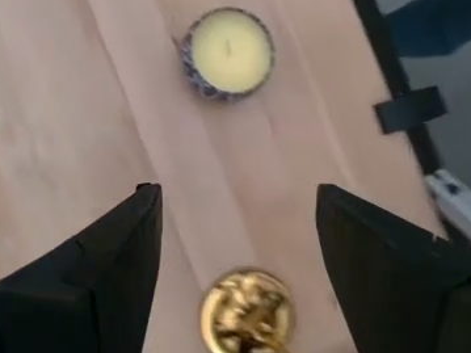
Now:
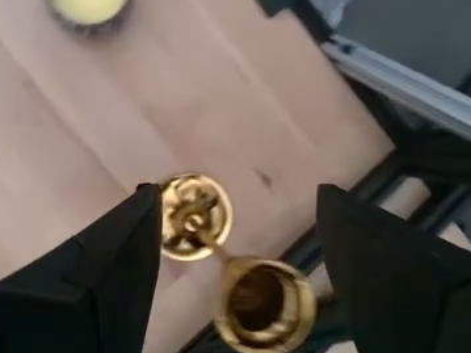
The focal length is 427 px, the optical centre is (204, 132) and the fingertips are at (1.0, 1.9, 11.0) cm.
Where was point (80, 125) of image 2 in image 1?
[168, 184]
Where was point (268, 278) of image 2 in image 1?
out of view
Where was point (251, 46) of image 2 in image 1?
[358, 157]
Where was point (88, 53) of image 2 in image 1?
[200, 113]
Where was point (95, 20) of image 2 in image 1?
[227, 88]
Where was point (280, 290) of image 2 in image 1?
out of view
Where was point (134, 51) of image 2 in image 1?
[244, 126]
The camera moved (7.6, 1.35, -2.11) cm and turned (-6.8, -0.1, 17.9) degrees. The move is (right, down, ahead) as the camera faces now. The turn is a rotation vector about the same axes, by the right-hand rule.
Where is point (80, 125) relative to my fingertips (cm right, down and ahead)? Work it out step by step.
Same point in image 1: (168, 184)
Lens distortion: small
With the camera's turn undone = (168, 184) rotated by (6.8, 0.1, -17.9) degrees = (179, 142)
Shift in x = 179 - 80 = 99 px
Pixels from centre = 179 - 204 = -25 px
Depth = (focal length · move right - pixels from centre · move ahead) / shift = (427 · 7.6 - (-25) · (-2.11)) / 99 = (3245.2 - 52.75) / 99 = 3192.45 / 99 = 32.2 cm
Right of the camera = (x - centre x) · depth / focal length = (80 - 204) · 32.2 / 427 = -9.4 cm
Down from the camera = (y - centre y) · depth / focal length = (125 - 132) · 32.2 / 427 = -0.5 cm
Offset = (right, down, depth) - fingertips = (-9.4, -0.5, 32.2) - (1.0, 1.9, 11.0) = (-10.4, -2.4, 21.2) cm
Would the fingertips close on that exact spot? no
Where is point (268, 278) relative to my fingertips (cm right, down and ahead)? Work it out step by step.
Same point in image 1: out of view, so can't triangulate
Depth by eye ≈ 15.0 cm
Right of the camera = (x - centre x) · depth / focal length = (268 - 204) · 15.0 / 427 = 2.2 cm
Down from the camera = (y - centre y) · depth / focal length = (278 - 132) · 15.0 / 427 = 5.1 cm
Offset = (right, down, depth) - fingertips = (2.2, 5.1, 15.0) - (1.0, 1.9, 11.0) = (1.2, 3.2, 4.0) cm
Would the fingertips close on that exact spot? no
